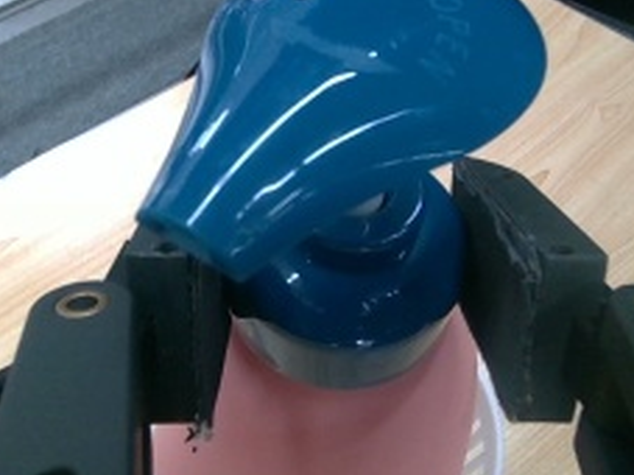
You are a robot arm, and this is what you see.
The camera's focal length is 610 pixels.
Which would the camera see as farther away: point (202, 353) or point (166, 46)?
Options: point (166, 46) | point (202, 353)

point (166, 46)

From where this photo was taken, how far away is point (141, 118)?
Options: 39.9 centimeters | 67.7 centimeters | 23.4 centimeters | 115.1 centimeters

39.9 centimeters

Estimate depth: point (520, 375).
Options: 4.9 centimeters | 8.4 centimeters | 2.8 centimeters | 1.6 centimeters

8.4 centimeters

